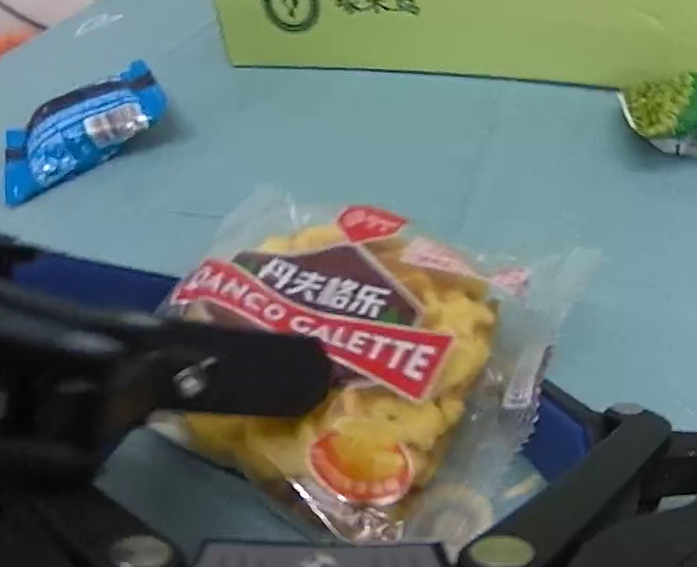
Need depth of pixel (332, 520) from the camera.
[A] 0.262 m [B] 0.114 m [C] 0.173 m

B

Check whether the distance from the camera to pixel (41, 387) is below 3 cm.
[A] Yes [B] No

B

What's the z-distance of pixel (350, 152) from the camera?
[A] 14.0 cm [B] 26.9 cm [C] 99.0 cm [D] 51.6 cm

B

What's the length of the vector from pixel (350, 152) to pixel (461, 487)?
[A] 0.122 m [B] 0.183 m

B

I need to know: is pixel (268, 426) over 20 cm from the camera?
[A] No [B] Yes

A

